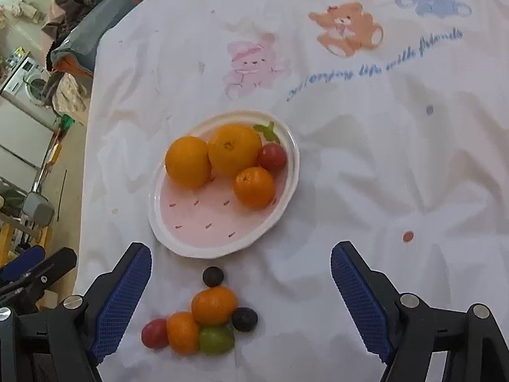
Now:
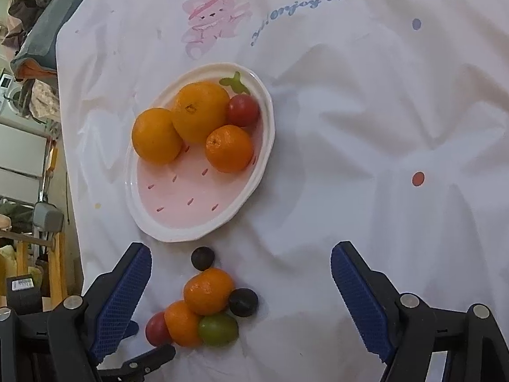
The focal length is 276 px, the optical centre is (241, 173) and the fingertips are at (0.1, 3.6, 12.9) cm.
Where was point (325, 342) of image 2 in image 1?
[315, 357]
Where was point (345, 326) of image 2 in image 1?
[336, 343]
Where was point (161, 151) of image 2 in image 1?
[191, 176]
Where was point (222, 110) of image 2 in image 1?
[254, 153]
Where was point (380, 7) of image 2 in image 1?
[402, 90]
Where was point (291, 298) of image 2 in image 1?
[289, 319]
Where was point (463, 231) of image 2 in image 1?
[438, 281]
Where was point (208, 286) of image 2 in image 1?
[217, 300]
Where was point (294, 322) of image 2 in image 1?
[289, 339]
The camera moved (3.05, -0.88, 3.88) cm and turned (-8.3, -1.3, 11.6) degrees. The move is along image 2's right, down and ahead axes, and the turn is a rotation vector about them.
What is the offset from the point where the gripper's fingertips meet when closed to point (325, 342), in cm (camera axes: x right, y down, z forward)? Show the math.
In image 1: (315, 357)
Lens distortion: too large to triangulate
Depth ≈ 14.8 cm
Right of the camera ≈ 5.4 cm
Down from the camera ≈ 10.9 cm
Offset = (right, down, depth) - fingertips = (5.4, 10.9, 14.8) - (0.1, 3.6, 12.9) = (5.3, 7.3, 1.9) cm
Would the fingertips close on that exact spot? no
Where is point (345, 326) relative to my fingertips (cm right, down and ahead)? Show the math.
In image 1: (336, 343)
Lens distortion: too large to triangulate
Depth ≈ 14.2 cm
Right of the camera ≈ 6.4 cm
Down from the camera ≈ 9.4 cm
Offset = (right, down, depth) - fingertips = (6.4, 9.4, 14.2) - (0.1, 3.6, 12.9) = (6.3, 5.8, 1.3) cm
Would the fingertips close on that exact spot? no
